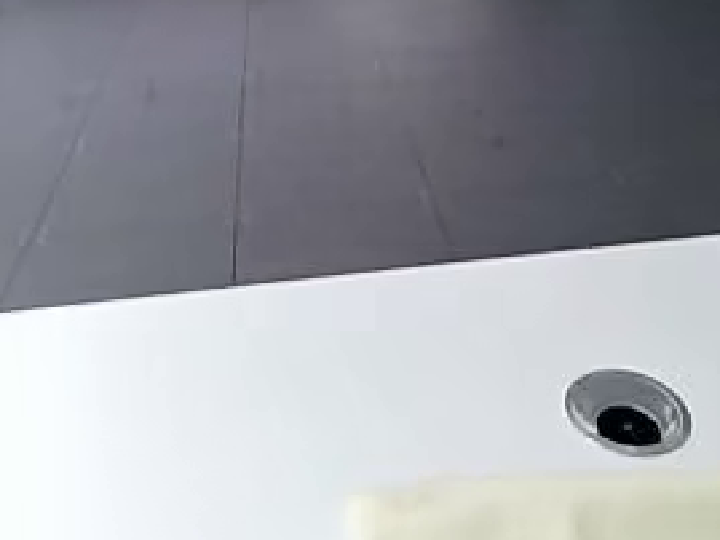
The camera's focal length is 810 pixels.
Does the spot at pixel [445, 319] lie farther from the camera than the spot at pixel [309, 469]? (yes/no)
yes
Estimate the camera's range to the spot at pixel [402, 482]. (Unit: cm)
40.1
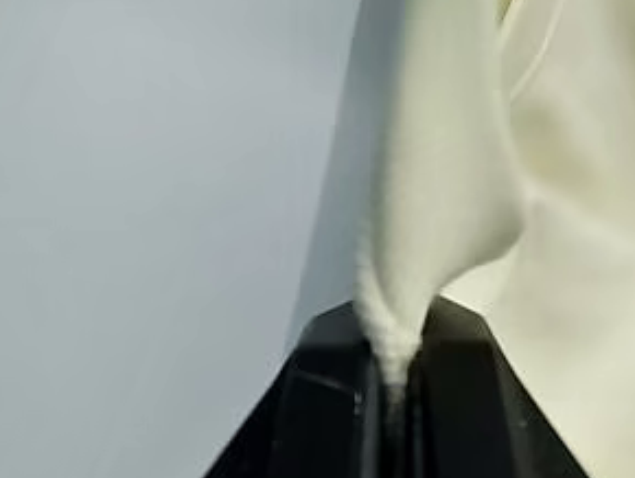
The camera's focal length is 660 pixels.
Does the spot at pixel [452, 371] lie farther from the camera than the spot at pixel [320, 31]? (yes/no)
no
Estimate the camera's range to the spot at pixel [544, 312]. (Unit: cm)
13.3
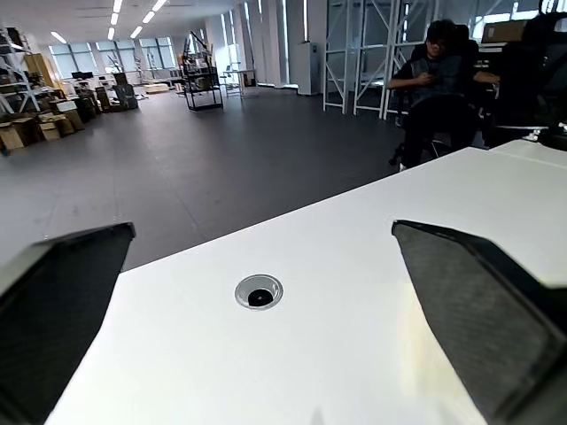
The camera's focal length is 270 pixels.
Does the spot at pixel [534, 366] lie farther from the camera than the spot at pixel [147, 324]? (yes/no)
no
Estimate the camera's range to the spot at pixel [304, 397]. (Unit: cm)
23.4
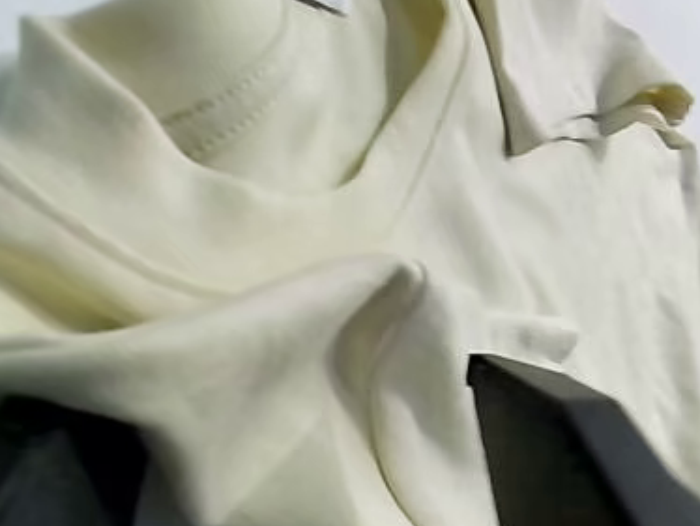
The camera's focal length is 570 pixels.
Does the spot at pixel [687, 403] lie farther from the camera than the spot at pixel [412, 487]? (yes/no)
yes
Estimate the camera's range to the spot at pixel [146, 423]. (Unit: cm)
6.7
